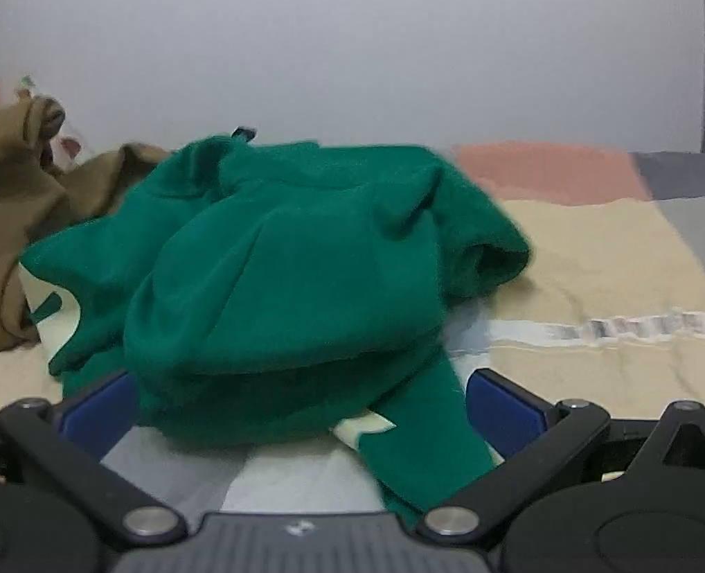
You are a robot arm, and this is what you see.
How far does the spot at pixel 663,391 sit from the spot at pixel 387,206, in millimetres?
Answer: ~253mm
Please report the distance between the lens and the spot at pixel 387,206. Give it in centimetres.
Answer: Somewhere near 36.8cm.
